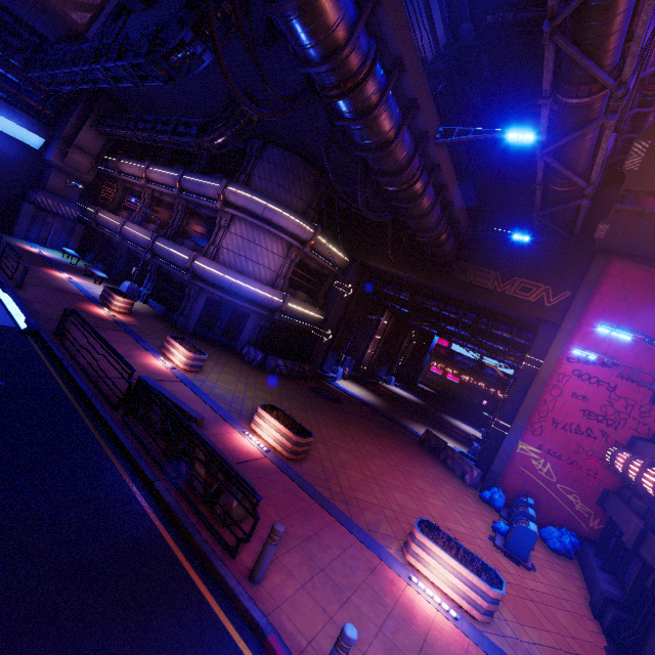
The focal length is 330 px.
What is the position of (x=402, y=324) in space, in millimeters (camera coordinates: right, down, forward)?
(8656, -294, 37688)

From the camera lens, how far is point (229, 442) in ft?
32.5

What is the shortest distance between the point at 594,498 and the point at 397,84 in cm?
1772

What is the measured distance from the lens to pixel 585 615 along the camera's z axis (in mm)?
9430

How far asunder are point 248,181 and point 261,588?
19.5 metres

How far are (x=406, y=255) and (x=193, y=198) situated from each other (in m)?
14.4

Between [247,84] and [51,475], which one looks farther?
[247,84]

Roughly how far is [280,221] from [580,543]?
20.8 meters

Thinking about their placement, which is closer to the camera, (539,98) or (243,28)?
(243,28)

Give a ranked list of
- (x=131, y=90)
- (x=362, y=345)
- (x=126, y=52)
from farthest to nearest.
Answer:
(x=362, y=345), (x=131, y=90), (x=126, y=52)

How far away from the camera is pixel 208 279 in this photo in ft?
62.4

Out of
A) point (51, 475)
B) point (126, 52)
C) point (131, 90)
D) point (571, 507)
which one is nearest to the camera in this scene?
point (51, 475)

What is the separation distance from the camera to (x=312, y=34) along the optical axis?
305 inches

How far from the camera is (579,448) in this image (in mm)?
14258

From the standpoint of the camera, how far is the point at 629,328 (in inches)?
558

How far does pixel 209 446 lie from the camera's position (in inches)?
269

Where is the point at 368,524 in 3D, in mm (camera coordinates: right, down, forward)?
(1139, 5414, 9000)

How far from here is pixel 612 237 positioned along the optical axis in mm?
13742

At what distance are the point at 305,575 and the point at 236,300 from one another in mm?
15212

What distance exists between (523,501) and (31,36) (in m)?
33.1

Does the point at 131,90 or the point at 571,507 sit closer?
the point at 571,507

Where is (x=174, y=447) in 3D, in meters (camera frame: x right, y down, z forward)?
(-3.45, 2.71, 7.39)

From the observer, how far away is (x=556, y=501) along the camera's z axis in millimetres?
14320
